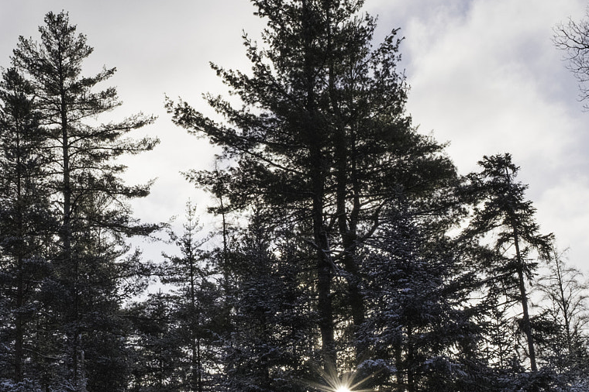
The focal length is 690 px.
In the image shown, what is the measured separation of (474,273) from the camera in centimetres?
2008

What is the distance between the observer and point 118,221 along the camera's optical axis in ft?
73.8

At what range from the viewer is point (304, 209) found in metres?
19.1

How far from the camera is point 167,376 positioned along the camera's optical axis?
30.0 meters

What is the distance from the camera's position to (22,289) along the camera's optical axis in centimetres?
2020

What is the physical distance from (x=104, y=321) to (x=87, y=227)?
3231 millimetres

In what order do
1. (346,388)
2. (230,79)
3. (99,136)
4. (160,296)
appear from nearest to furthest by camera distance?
(346,388)
(230,79)
(99,136)
(160,296)

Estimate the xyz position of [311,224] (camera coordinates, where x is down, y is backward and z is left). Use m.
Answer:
(0.78, -19.02, -0.43)

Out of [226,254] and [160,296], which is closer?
[226,254]

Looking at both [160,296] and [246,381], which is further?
[160,296]

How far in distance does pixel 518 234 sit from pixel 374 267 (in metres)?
5.67

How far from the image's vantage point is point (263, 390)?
17508 mm

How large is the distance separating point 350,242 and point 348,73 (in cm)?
458

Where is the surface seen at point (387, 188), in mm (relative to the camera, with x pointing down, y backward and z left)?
(-158, -18977, -2371)

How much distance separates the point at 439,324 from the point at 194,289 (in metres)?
17.8

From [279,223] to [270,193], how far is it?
1.05 meters

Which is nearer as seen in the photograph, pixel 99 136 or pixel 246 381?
pixel 246 381

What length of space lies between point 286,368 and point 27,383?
7471mm

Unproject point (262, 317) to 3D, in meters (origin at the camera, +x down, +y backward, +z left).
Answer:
(3.31, -18.77, 0.88)

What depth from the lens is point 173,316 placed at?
26.7m

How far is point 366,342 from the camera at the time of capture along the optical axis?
54.1ft

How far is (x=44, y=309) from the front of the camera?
20585 millimetres

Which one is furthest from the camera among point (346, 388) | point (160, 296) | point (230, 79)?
point (160, 296)
